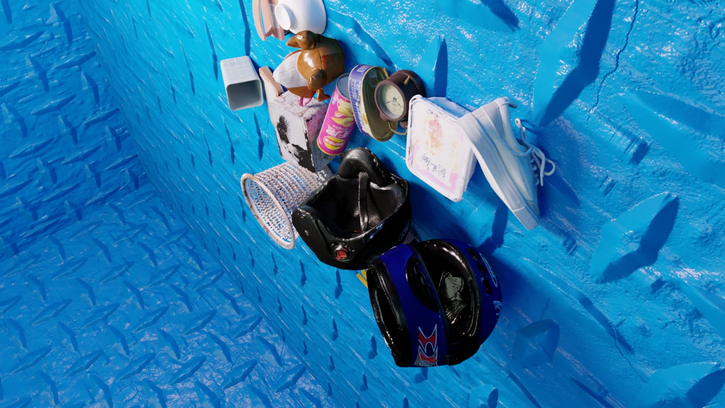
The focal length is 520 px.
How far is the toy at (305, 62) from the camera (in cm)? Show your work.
Opposite edges: (326, 36), (299, 96)
Actual size across the line of sight ≈ 13.6 cm
Apparent size = √((326 - 299)² + (96 - 36)²) = 66 px
Distance from the camera = focal length · actual size / apparent size = 520 · 13.6 / 66 = 107.2 cm
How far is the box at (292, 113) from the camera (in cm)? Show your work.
Opposite edges: (259, 68), (322, 169)
Actual size across the line of sight ≈ 29.5 cm
Apparent size = √((322 - 259)² + (169 - 68)²) = 119 px
Distance from the camera = focal length · actual size / apparent size = 520 · 29.5 / 119 = 128.9 cm
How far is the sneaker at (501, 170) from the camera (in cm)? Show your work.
Opposite edges: (465, 113), (537, 225)
Actual size across the line of sight ≈ 20.3 cm
Apparent size = √((537 - 465)² + (225 - 113)²) = 133 px
Distance from the camera = focal length · actual size / apparent size = 520 · 20.3 / 133 = 79.4 cm
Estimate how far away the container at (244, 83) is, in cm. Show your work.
Opposite edges: (237, 57), (247, 108)
Actual size across the line of sight ≈ 13.6 cm
Apparent size = √((247 - 237)² + (108 - 57)²) = 52 px
Distance from the camera = focal length · actual size / apparent size = 520 · 13.6 / 52 = 136.0 cm
